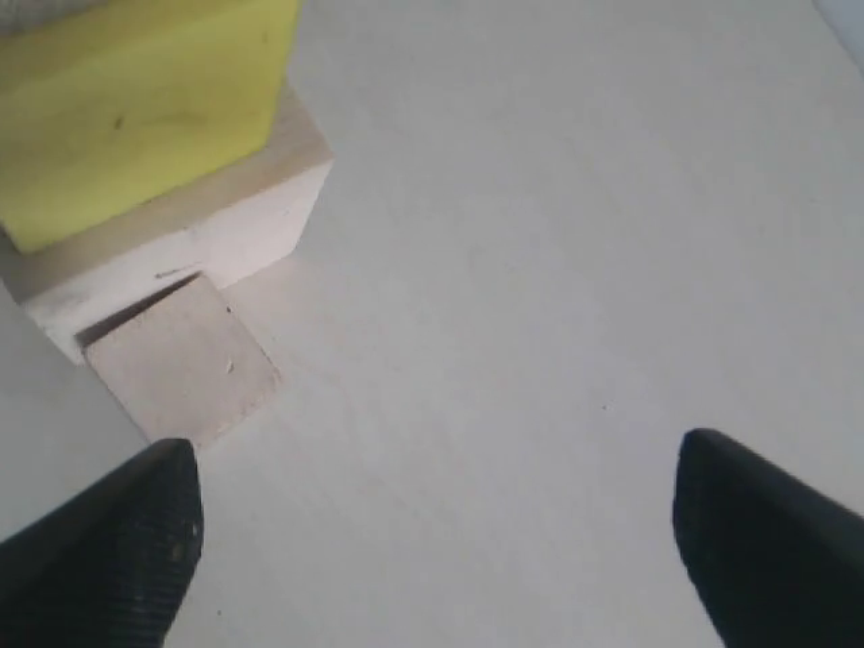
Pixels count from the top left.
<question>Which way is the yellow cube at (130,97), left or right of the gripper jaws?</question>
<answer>left</answer>
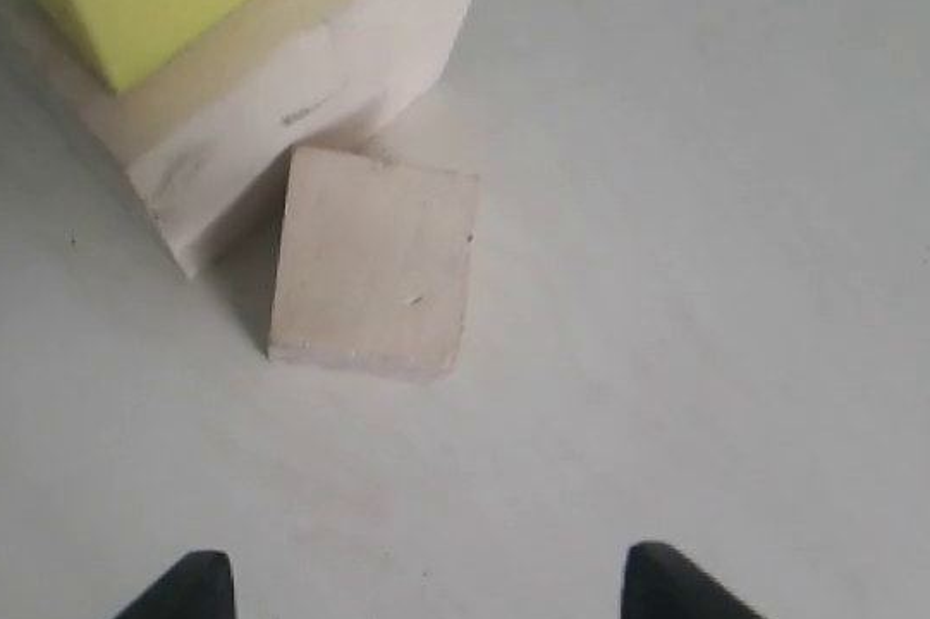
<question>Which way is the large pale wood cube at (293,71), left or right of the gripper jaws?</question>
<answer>left</answer>
